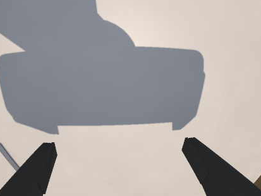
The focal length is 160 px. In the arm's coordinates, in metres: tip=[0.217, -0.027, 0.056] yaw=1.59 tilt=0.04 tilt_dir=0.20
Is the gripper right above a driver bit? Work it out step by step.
Driver bit: pixel (7, 157)
Spot straight below the gripper: (119, 131)
Offset right in the picture ≈ -0.121 m
Offset up in the picture ≈ -0.036 m
Picture right, in the arm's axes = (cos(yaw), sin(yaw)) = (cos(1.59), sin(1.59)) = (-0.019, 1.000)
Picture up, in the arm's axes = (-sin(yaw), cos(yaw)) = (-1.000, -0.019)
Move = offset right * picture right + offset up * picture up = -0.121 * (-0.019, 1.000) + (-0.036) * (-1.000, -0.019) = (0.038, -0.120) m
Target = tip + move = (0.217, -0.027) + (0.038, -0.120) = (0.255, -0.147) m
Distance to move = sqrt(0.038^2 + (-0.120)^2) = 0.126 m
Lined up (within 0.02 m)? 0.126 >= 0.02, so no
